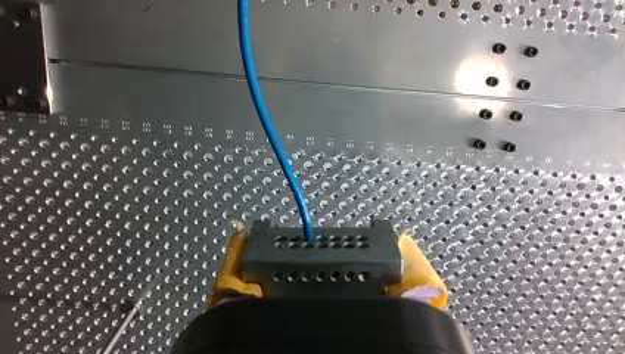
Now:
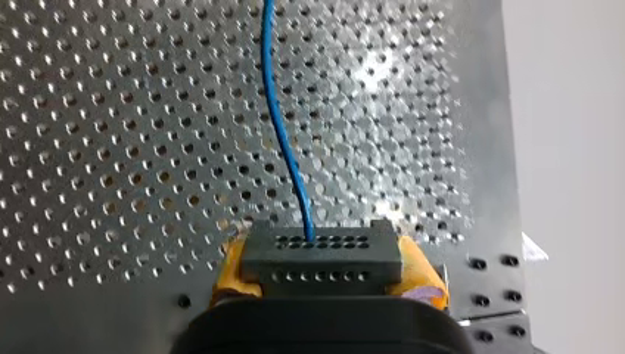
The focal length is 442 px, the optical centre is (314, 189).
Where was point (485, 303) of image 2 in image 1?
out of view
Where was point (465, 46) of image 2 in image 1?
out of view
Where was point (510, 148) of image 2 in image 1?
out of view
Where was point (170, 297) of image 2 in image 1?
[488, 44]
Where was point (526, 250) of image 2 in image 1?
out of view
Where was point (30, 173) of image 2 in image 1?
out of view
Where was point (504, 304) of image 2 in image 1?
out of view
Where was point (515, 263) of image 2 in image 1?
out of view
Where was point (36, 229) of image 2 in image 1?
out of view
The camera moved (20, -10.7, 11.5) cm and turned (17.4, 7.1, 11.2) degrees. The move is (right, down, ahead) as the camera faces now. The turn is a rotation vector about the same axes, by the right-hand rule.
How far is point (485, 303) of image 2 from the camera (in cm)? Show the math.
In image 1: out of view, so can't triangulate
Depth by eye ≈ 37.7 cm
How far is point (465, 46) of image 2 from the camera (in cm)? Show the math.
In image 1: out of view, so can't triangulate
Depth by eye ≈ 37.6 cm
